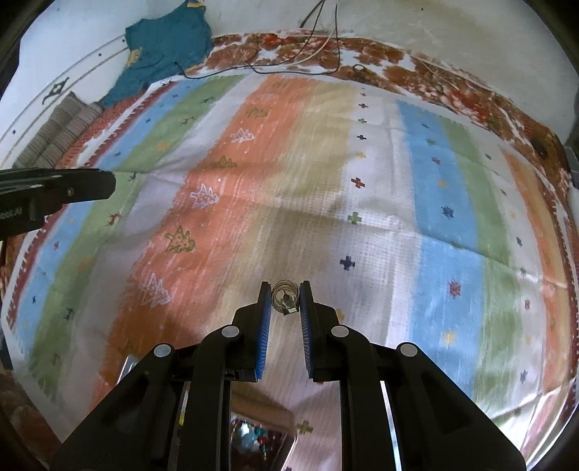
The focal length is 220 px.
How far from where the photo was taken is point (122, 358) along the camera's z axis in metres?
0.164

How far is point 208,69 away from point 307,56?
1.023 feet

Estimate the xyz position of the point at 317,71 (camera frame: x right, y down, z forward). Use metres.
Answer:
(0.076, -0.441, 0.474)

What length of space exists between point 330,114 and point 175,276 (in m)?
0.363

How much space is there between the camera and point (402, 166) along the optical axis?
29.8 centimetres

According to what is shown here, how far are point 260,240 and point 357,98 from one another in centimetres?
38.3

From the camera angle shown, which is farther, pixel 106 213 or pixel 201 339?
pixel 106 213

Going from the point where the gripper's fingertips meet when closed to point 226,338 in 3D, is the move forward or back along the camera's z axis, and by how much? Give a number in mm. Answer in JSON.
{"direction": "back", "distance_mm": 59}

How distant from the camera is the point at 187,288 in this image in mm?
215

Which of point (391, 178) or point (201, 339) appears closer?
point (201, 339)

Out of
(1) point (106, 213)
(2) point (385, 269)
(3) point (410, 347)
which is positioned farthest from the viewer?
(1) point (106, 213)

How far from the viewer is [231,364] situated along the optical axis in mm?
63

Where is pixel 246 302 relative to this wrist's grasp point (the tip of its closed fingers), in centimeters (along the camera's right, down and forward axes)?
(-4.3, 2.8, 8.3)

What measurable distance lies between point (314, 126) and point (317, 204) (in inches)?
6.61

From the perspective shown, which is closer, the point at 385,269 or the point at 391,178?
the point at 385,269

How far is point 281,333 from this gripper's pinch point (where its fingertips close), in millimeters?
88

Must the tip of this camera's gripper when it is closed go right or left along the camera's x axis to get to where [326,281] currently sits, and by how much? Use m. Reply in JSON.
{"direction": "right", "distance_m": 0.037}

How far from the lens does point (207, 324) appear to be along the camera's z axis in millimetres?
199

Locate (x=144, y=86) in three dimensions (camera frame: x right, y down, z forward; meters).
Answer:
(-0.484, -0.506, 0.500)

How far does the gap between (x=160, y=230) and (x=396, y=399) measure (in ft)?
0.926

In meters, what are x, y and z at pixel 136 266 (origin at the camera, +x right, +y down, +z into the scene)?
(-0.181, 0.035, 0.219)

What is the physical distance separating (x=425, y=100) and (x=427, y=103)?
1.4cm

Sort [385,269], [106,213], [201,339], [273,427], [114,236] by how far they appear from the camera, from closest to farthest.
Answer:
[273,427] < [201,339] < [385,269] < [114,236] < [106,213]

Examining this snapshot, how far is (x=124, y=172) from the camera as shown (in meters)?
0.303

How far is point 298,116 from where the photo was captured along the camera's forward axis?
0.358 m

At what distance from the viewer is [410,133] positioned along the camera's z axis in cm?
34.5

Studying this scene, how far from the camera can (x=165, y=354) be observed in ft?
0.190
